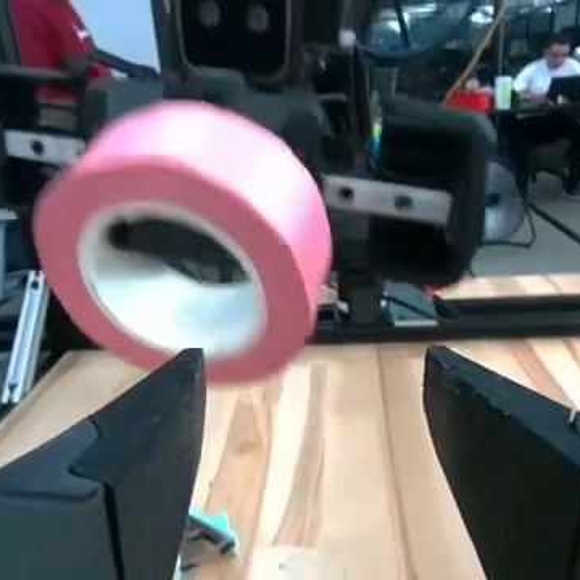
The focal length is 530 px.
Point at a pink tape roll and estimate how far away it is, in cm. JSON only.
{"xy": [184, 163], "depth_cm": 9.3}
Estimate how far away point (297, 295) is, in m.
0.103
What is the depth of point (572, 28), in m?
3.707
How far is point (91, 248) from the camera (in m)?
0.112
